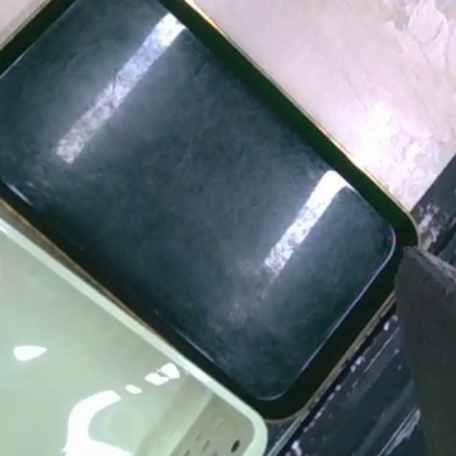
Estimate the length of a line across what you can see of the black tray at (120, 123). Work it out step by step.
Physical size ≈ 32.1 cm
Edges: (20, 30), (354, 342)
Size in the image = √((354 - 20)² + (342 - 30)²) = 457 px
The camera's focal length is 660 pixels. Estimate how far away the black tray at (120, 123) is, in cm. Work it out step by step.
Distance from the camera = focal length × physical size / size in the image = 660 × 32.1 / 457 = 46.4 cm
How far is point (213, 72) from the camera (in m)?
0.468
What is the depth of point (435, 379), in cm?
11.9
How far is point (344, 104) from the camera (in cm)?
49.5
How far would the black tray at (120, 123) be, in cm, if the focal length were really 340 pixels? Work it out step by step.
Distance from the camera = focal length × physical size / size in the image = 340 × 32.1 / 457 = 23.9 cm
